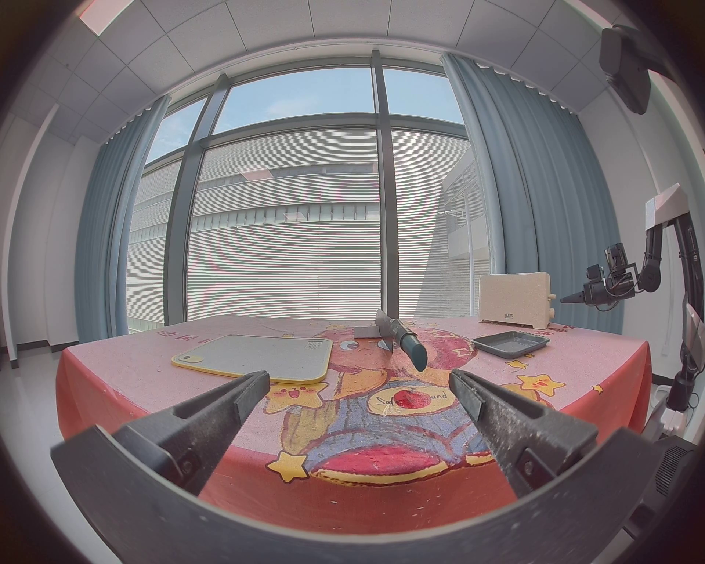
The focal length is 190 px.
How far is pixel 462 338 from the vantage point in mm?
326

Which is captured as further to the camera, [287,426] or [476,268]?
[476,268]

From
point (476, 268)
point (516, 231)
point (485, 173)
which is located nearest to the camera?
point (516, 231)

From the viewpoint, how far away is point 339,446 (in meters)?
0.098

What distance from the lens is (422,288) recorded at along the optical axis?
970 millimetres

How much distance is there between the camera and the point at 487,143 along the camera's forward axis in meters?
0.692

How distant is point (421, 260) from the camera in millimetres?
968

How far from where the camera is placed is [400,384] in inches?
7.15

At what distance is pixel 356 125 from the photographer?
94.1 centimetres

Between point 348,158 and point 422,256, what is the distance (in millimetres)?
674

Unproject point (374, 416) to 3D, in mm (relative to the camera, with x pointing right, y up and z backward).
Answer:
(17, -105, -130)

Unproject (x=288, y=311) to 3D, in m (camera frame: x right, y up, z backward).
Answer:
(-0.329, -0.157, -0.966)

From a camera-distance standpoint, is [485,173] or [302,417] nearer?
[302,417]

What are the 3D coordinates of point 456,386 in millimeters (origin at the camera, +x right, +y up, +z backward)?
(55, -55, -86)

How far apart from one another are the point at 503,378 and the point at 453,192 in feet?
3.534

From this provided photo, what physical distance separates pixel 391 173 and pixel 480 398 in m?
0.947

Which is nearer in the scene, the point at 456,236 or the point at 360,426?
the point at 360,426

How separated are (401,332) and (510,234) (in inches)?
31.44

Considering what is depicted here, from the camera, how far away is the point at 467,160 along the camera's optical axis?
0.938 metres

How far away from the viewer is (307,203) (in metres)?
0.965

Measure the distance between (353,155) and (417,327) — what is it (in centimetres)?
98.3

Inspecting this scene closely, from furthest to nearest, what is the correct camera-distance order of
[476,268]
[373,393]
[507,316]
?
[476,268] → [507,316] → [373,393]

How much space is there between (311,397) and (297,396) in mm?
14
